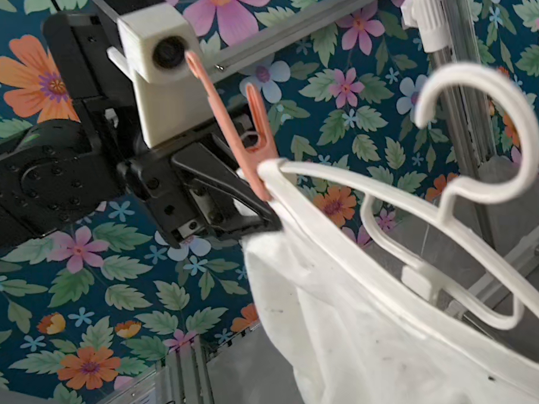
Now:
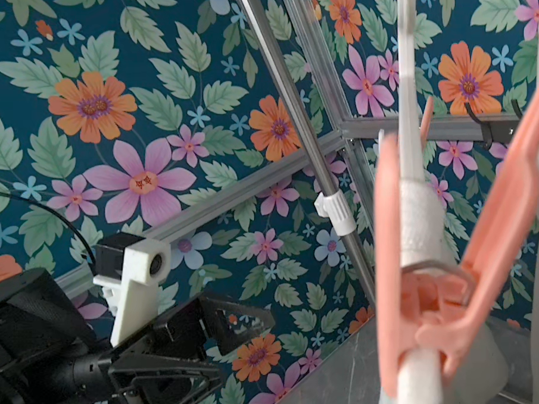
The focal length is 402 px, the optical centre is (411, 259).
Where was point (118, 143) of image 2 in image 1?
out of view
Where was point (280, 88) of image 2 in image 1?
out of view
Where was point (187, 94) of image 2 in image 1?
out of view
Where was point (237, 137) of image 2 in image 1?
out of view
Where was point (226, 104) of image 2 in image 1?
out of view
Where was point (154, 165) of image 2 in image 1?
out of view
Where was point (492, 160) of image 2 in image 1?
out of view
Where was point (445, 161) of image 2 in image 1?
out of view
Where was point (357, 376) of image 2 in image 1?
[429, 242]
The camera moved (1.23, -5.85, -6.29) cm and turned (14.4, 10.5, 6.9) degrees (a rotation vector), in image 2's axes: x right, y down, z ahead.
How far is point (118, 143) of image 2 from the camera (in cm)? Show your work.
In image 1: out of view, so can't triangulate
Estimated depth ≈ 62.5 cm
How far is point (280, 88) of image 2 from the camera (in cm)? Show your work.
In image 1: out of view, so can't triangulate
Estimated depth ≈ 41.7 cm
